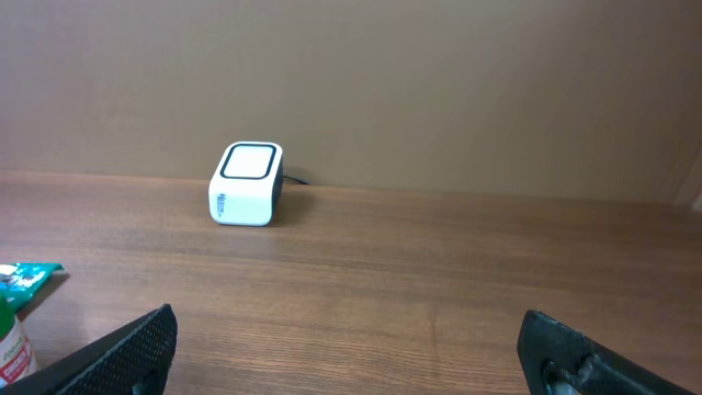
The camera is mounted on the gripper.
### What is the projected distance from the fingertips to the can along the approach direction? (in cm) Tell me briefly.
10.0 centimetres from the fingertips.

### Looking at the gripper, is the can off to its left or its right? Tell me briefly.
Left, judging by the image.

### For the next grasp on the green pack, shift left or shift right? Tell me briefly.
It's left for the green pack.

